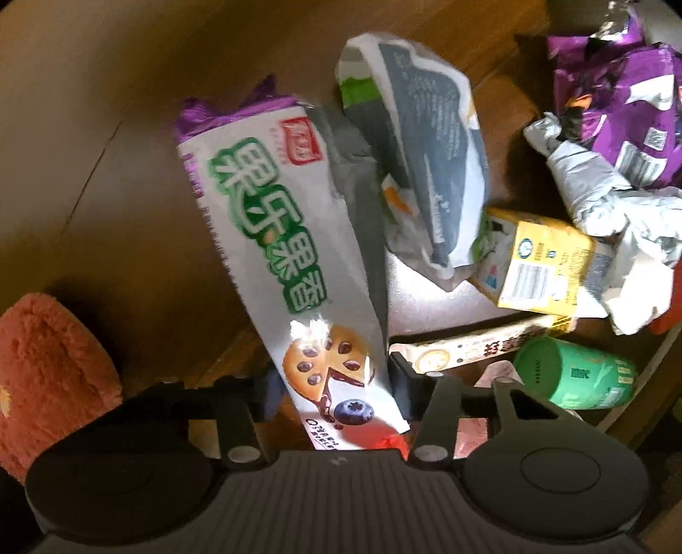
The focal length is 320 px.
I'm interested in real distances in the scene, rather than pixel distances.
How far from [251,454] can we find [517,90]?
0.753ft

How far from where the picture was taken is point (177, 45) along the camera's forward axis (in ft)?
0.422

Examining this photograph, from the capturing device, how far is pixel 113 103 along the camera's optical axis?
0.134 metres

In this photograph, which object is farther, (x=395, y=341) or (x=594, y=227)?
(x=395, y=341)

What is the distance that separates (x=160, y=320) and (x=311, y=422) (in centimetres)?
12.7

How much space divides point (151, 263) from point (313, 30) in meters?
0.166

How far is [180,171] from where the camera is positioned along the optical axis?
15.7 centimetres

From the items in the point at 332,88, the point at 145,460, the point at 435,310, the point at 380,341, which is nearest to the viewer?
the point at 145,460

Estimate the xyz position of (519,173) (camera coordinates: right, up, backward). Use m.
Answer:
(0.116, 0.071, -0.172)

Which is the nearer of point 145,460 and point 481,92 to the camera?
point 145,460

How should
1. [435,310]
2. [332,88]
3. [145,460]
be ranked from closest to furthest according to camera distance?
1. [145,460]
2. [332,88]
3. [435,310]

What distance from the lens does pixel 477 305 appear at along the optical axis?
200 millimetres

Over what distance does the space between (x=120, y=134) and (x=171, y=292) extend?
0.105 metres

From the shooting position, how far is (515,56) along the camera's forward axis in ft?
0.477

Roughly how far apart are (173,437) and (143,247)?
0.478 ft

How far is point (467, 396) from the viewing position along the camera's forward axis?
8.7cm

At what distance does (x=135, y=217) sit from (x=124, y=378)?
12.3cm

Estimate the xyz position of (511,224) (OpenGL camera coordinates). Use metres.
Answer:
(0.092, 0.032, -0.150)

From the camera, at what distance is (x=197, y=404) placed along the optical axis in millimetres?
81

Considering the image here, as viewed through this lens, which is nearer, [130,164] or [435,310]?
[130,164]

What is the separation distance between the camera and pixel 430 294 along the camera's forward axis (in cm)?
19.5

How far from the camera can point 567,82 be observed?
135 millimetres

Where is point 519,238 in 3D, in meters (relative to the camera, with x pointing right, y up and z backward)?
(0.095, 0.024, -0.148)
